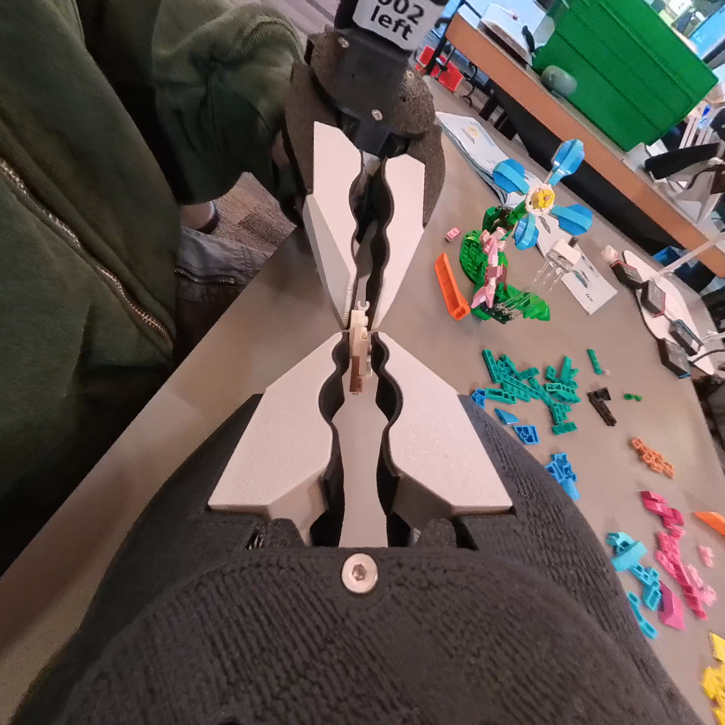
Question: What distance is pixel column 558, row 469 from the camera at?
Answer: 0.25 m.

Question: What distance is pixel column 307, row 18 from the camera at?
Answer: 2.10 m.

Question: What distance is pixel column 687, row 645 from the camera at?
Answer: 0.24 m.

Question: What distance is pixel column 713, row 110 from the camera at?
Answer: 0.56 m.

Question: What distance is pixel column 405, row 113 from the camera at?
Answer: 0.17 m.

